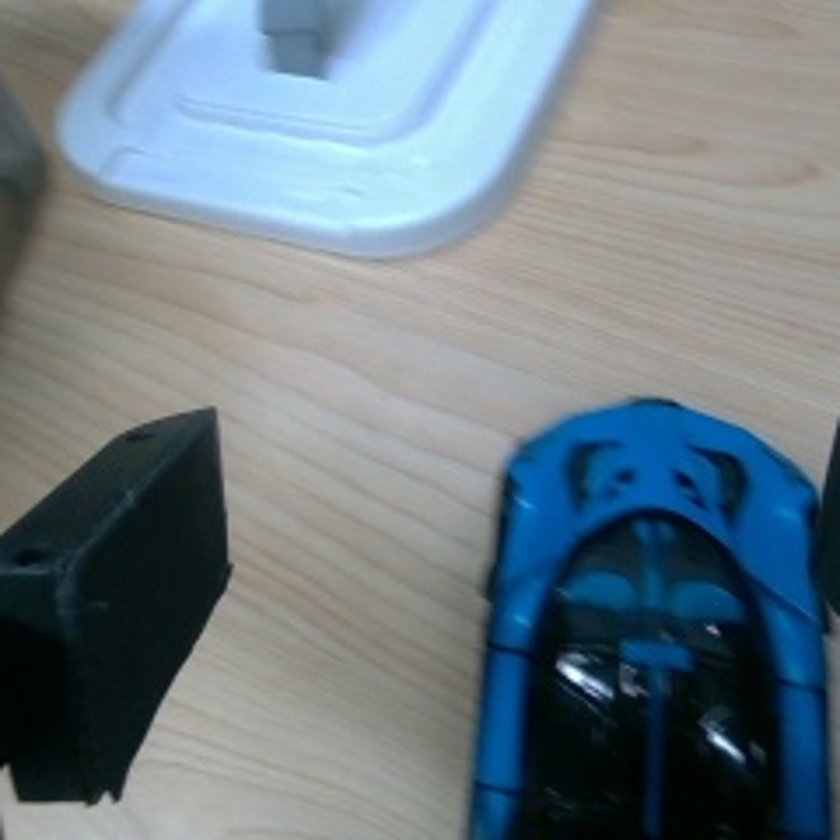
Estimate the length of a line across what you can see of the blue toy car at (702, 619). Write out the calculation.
Real size ≈ 6.2 cm
Edge pixels: (491, 619), (820, 619)
Size in pixels = 820 − 491 = 329 px
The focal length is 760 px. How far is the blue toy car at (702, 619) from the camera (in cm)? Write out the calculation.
Distance = focal length × real size ÷ size in pixels = 760 × 6.2 ÷ 329 = 14.3 cm
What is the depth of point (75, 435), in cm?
21.7
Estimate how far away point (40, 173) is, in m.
0.27
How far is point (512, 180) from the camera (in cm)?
23.4
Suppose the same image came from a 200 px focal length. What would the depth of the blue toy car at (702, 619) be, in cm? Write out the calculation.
Distance = focal length × real size ÷ size in pixels = 200 × 6.2 ÷ 329 = 3.8 cm
